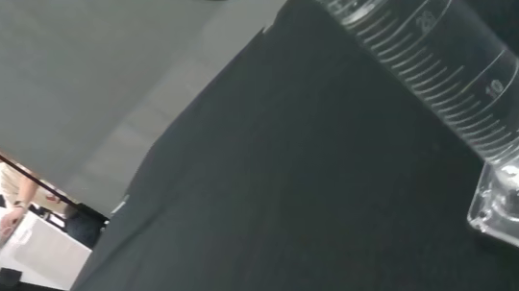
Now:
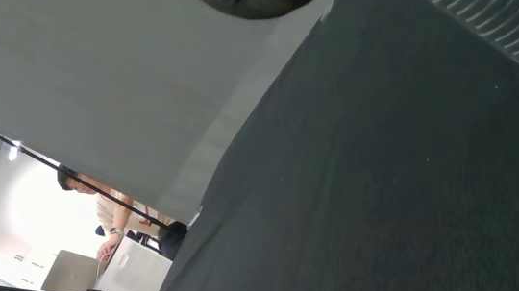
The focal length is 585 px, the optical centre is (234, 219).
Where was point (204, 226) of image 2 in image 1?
[130, 216]
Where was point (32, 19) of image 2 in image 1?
out of view
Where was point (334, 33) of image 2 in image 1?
[279, 49]
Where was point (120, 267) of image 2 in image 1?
[22, 243]
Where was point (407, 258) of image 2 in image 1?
[352, 282]
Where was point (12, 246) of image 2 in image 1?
out of view
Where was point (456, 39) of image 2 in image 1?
[401, 91]
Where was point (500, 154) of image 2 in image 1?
[438, 205]
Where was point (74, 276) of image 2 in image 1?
out of view
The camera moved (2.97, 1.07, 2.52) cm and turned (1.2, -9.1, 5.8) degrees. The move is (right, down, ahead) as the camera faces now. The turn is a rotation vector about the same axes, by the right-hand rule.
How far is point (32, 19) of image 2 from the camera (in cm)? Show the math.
Match in image 1: out of view, so can't triangulate
Depth by eye ≈ 116.8 cm
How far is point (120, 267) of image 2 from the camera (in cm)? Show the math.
Match in image 1: (22, 243)
Lens distortion: small
Without the rotation = (22, 243) rotated by (-1.2, 9.1, -5.8) degrees = (126, 270)
Disparity in x = 126 - 120 = 6 px, too small to triangulate
Depth by eye ≈ 285.2 cm
